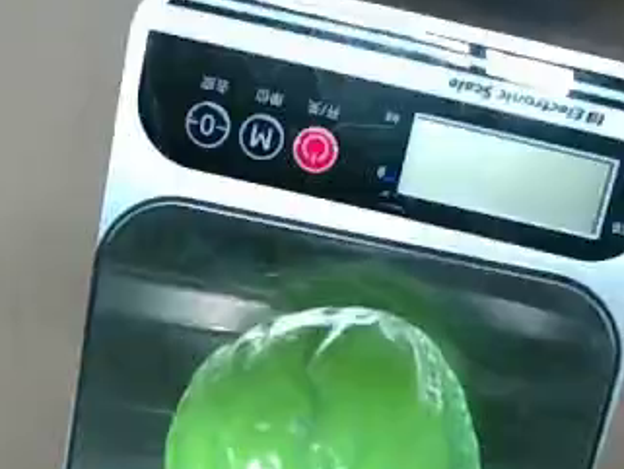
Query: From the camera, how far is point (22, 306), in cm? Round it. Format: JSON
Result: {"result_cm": 23}
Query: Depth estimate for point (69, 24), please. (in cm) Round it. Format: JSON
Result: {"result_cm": 22}
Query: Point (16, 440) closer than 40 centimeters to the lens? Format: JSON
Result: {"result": true}
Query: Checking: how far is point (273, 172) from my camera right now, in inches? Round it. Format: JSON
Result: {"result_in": 8}
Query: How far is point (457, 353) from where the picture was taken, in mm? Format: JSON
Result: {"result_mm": 196}
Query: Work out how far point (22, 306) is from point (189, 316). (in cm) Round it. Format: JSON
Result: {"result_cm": 6}
